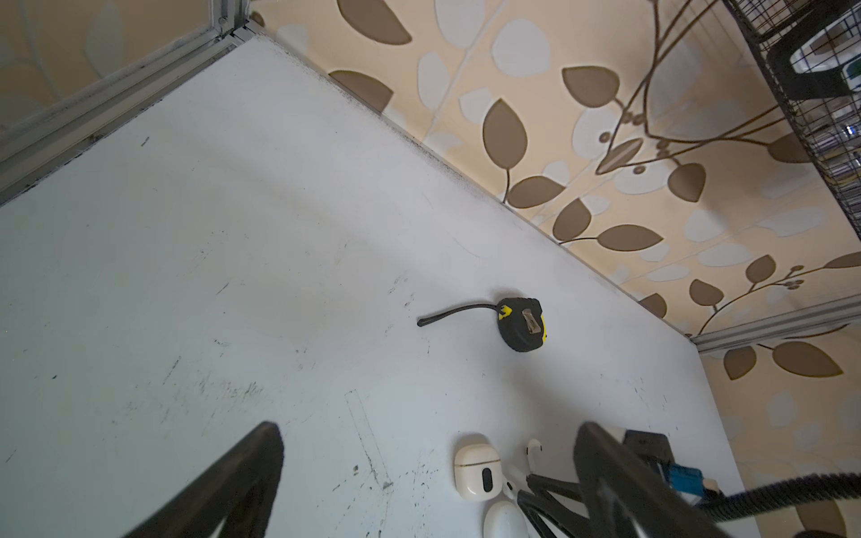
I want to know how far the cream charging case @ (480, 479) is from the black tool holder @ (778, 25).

445 mm

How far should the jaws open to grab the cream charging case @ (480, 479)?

49 mm

